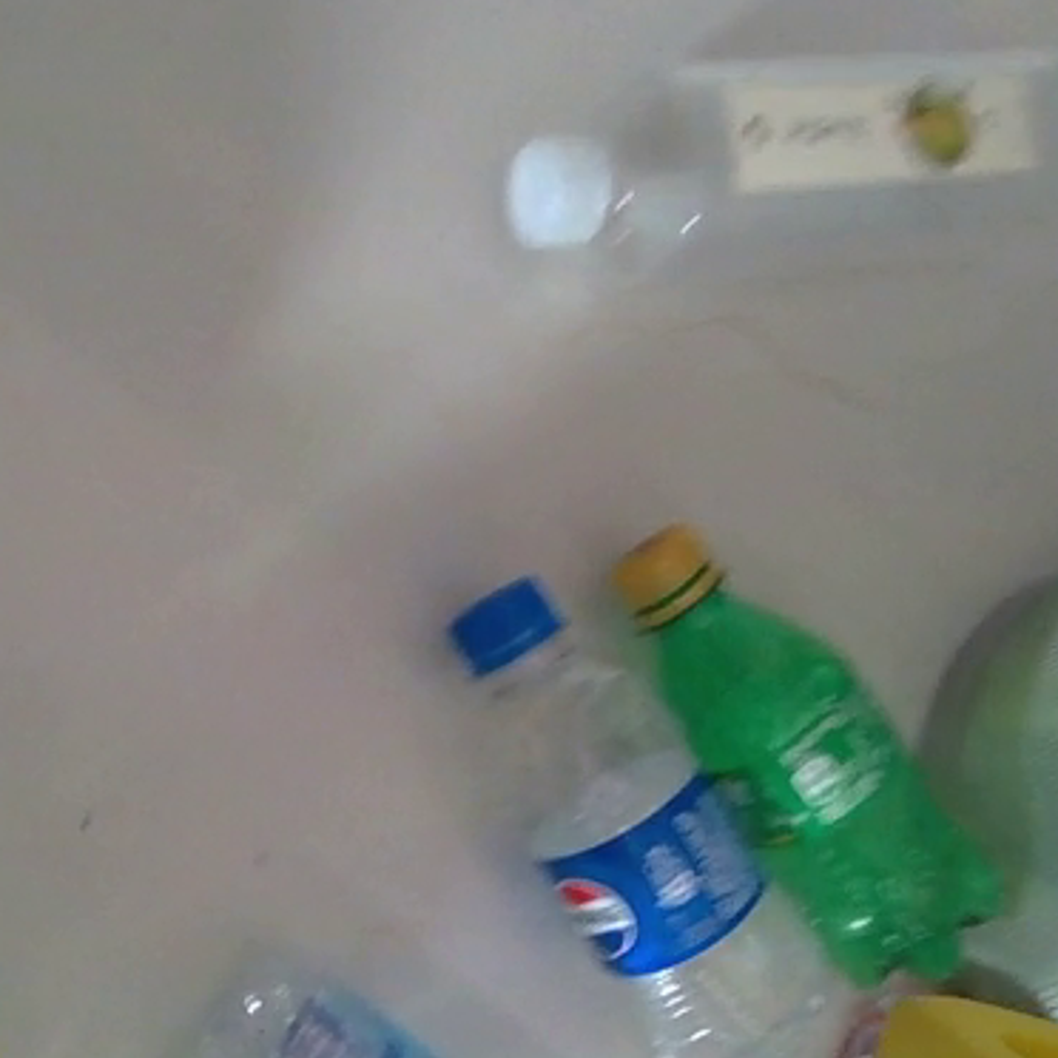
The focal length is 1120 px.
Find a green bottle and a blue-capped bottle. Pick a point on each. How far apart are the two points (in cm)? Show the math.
Green bottle: at (794, 740), depth ≈ 32.3 cm
Blue-capped bottle: at (644, 854), depth ≈ 30.6 cm
Offset in the image plane ≈ 5.6 cm
Depth offset = 32.3 - 30.6 = 1.7 cm
Distance = sqrt(offset in the image plane^2 + depth offset^2) = sqrt(5.6^2 + 1.7^2) = 5.9 cm
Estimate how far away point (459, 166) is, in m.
0.359
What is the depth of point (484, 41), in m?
0.365
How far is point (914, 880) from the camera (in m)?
0.340
